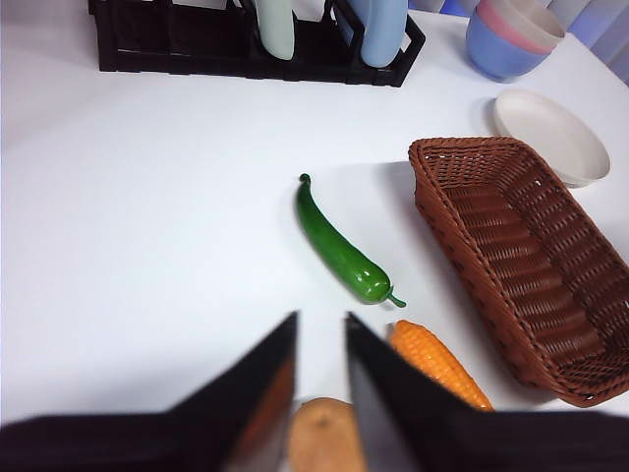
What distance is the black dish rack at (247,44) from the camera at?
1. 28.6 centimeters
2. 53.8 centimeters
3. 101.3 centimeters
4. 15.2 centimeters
2
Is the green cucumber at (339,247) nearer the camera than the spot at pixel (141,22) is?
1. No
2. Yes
2
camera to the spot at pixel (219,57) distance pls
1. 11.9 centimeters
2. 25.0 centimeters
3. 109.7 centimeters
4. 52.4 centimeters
4
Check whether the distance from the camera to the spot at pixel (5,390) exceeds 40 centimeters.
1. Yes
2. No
2
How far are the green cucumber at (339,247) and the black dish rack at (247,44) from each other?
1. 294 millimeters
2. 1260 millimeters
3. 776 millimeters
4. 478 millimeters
1
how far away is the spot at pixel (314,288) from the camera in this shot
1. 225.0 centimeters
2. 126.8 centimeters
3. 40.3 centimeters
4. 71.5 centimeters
3
